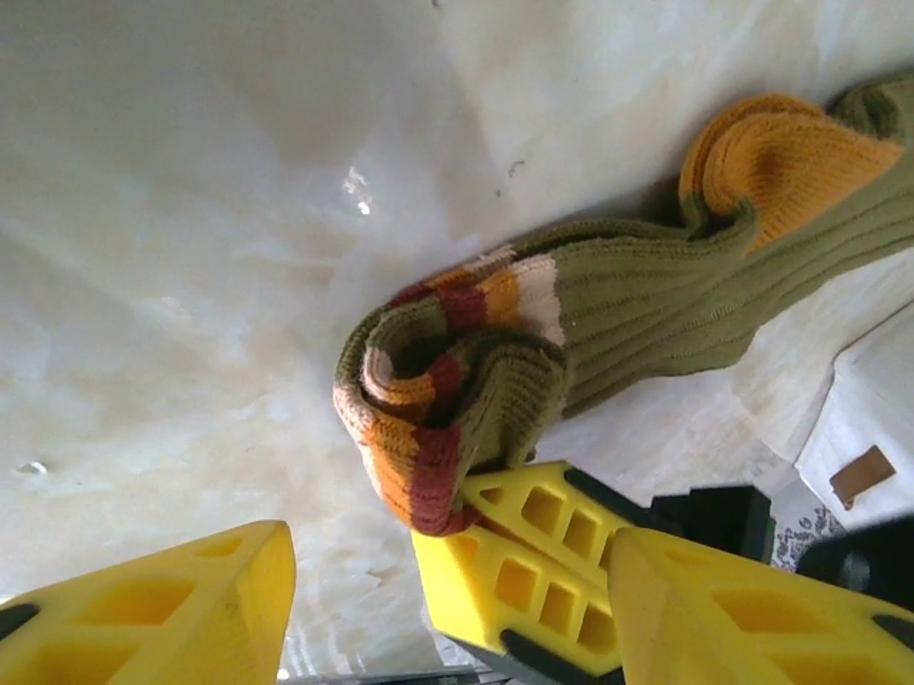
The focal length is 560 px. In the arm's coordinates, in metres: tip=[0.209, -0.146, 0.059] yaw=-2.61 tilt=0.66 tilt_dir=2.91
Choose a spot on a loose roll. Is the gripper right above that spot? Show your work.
Loose roll: at (430, 387)
Spot straight below the gripper: (389, 439)
Gap right in the picture ≈ 0.011 m
Gap up in the picture ≈ 0.006 m
Picture right, in the arm's axes = (cos(yaw), sin(yaw)) = (cos(-2.61), sin(-2.61)) = (-0.862, -0.507)
Picture up, in the arm's axes = (-sin(yaw), cos(yaw)) = (0.507, -0.862)
Move = gap right × picture right + gap up × picture up = 0.011 × (-0.862, -0.507) + 0.006 × (0.507, -0.862) = (-0.006, -0.011) m
Target = tip + move = (0.209, -0.146) + (-0.006, -0.011) = (0.203, -0.157) m
Distance to move = √((-0.006)² + (-0.011)²) = 0.013 m
Lined up (within 0.02 m)? 0.013 < 0.02, so yes
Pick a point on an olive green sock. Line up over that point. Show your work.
Olive green sock: at (643, 286)
Spot straight below the gripper: (389, 439)
Gap right in the picture ≈ 0.073 m
Gap up in the picture ≈ -0.004 m
Picture right, in the arm's axes = (cos(yaw), sin(yaw)) = (cos(-2.61), sin(-2.61)) = (-0.862, -0.507)
Picture up, in the arm's axes = (-sin(yaw), cos(yaw)) = (0.507, -0.862)
Move = gap right × picture right + gap up × picture up = 0.073 × (-0.862, -0.507) + (-0.004) × (0.507, -0.862) = (-0.065, -0.034) m
Target = tip + move = (0.209, -0.146) + (-0.065, -0.034) = (0.144, -0.180) m
Distance to move = √((-0.065)² + (-0.034)²) = 0.073 m
Lined up before moving (within 0.02 m)? 0.073 ≥ 0.02, so no
